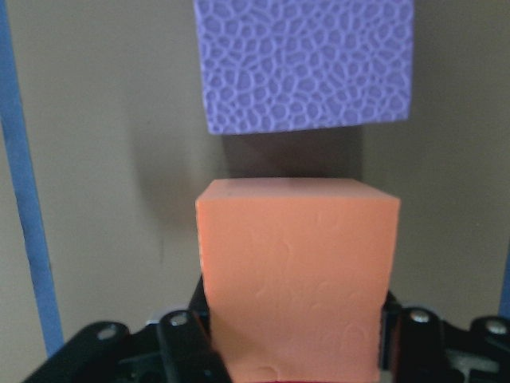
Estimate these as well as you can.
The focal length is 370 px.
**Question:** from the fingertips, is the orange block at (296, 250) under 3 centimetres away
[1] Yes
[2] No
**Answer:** 2

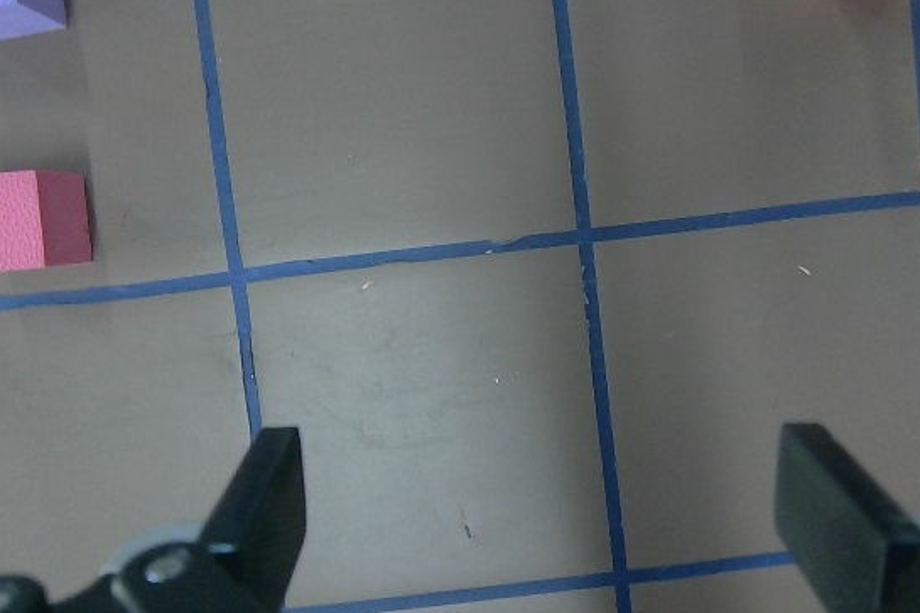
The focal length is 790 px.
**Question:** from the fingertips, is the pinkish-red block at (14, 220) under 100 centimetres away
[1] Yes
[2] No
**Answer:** 1

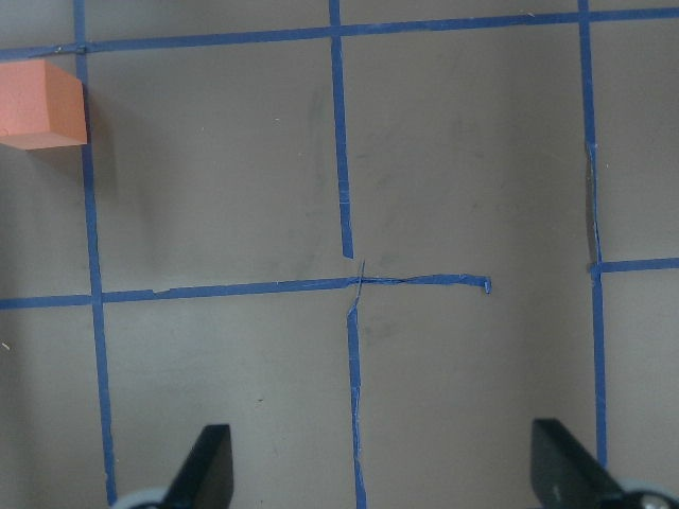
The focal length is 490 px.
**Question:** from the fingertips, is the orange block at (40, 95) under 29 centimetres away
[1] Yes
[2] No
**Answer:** 2

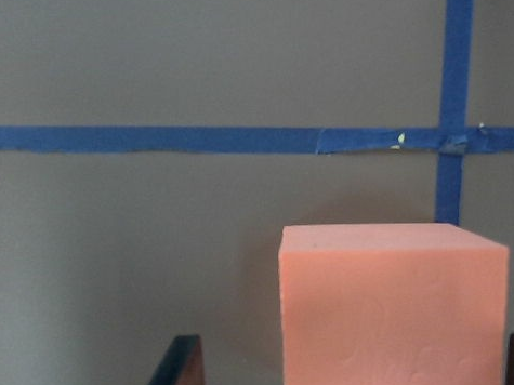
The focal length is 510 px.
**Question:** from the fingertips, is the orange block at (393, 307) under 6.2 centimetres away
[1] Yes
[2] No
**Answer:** 1

